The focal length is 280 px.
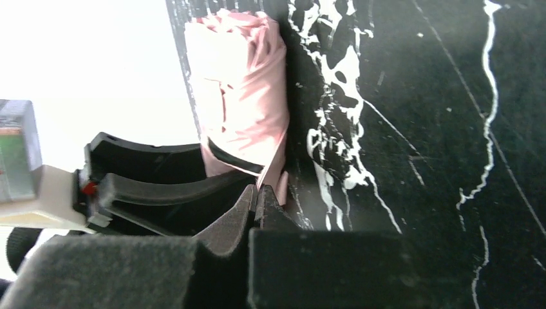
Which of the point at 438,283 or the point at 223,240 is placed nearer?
the point at 223,240

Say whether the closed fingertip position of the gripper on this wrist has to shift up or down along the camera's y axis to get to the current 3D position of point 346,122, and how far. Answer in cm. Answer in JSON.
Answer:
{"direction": "up", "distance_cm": 3.4}

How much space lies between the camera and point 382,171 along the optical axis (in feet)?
0.392

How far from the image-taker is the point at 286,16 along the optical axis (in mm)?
163

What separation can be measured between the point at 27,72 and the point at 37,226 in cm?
65.4

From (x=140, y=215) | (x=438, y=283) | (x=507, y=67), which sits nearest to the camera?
(x=507, y=67)

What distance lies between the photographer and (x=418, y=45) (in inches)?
3.54

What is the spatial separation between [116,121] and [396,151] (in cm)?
70.3

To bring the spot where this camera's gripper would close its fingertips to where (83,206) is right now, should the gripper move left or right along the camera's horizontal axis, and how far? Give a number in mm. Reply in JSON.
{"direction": "left", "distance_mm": 97}

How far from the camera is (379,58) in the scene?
0.348 feet

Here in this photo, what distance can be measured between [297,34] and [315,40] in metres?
0.019

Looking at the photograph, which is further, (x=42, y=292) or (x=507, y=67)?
(x=507, y=67)

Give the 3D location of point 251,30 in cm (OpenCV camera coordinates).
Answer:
(-1.2, -6.8, 14.9)

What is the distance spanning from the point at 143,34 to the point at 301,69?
648mm

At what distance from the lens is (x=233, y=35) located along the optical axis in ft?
0.480

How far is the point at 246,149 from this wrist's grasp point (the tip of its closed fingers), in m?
0.035

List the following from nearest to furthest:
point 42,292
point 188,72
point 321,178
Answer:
point 42,292
point 321,178
point 188,72

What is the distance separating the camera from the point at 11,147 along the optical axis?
0.122m

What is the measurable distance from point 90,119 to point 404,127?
72.4 centimetres

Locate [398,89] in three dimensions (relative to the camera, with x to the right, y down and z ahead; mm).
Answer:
(46, -25, 102)

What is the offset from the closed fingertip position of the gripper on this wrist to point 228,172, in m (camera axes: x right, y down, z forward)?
(-0.023, -0.007, 0.042)

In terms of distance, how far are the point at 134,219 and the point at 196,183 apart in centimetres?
4.4

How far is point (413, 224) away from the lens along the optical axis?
0.364 feet

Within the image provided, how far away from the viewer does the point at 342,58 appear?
12.6 centimetres

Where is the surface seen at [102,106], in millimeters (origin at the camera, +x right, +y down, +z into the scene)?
(-401, -119, 650)

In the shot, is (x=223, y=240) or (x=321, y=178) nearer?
(x=223, y=240)

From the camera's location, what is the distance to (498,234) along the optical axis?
8.1 centimetres
